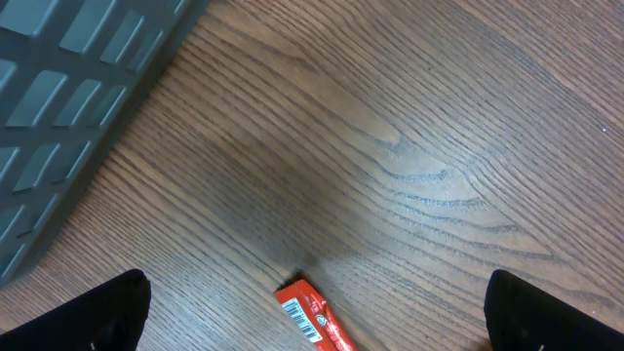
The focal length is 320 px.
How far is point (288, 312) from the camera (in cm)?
22.9
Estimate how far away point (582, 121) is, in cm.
21.0
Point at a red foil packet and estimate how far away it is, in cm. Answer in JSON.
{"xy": [304, 303], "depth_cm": 22.1}
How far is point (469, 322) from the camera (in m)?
0.225
